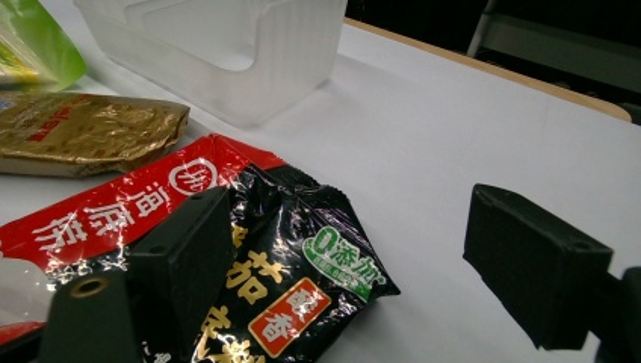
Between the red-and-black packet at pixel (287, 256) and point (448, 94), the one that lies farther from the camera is point (448, 94).
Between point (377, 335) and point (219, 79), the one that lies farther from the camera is point (219, 79).
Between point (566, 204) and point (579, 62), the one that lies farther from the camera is point (579, 62).
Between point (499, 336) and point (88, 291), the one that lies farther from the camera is point (499, 336).
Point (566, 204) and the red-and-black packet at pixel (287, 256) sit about 20.4 centimetres from each other.
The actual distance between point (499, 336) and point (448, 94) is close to 23.6 centimetres.
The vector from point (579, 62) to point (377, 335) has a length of 174.0 centimetres.
